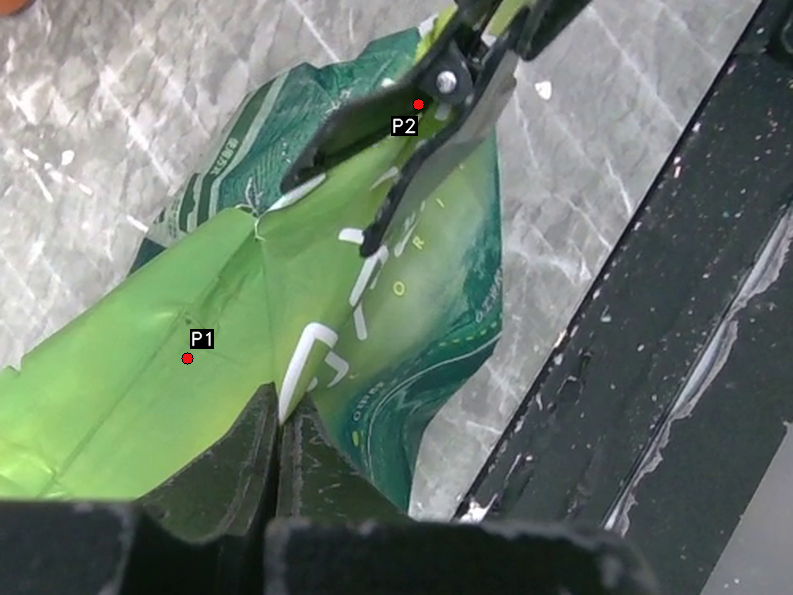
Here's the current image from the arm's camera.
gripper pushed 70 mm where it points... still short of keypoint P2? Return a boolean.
False
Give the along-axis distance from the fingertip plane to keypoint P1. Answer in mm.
23 mm.
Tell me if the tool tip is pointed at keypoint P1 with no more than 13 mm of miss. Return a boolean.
False
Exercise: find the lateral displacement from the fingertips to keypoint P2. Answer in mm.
29 mm right.
